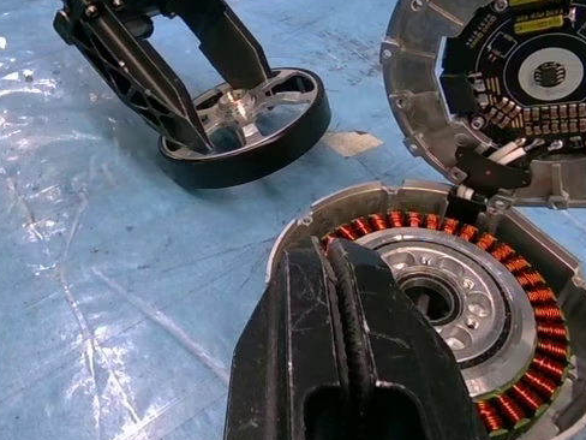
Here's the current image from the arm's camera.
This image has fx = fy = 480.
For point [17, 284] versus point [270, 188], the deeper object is point [270, 188].
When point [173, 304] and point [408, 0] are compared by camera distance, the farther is point [173, 304].
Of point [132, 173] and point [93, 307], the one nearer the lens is point [93, 307].
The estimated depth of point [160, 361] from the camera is 0.16 m.
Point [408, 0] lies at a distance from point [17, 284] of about 0.17 m.
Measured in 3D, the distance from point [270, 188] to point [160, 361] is 0.09 m.
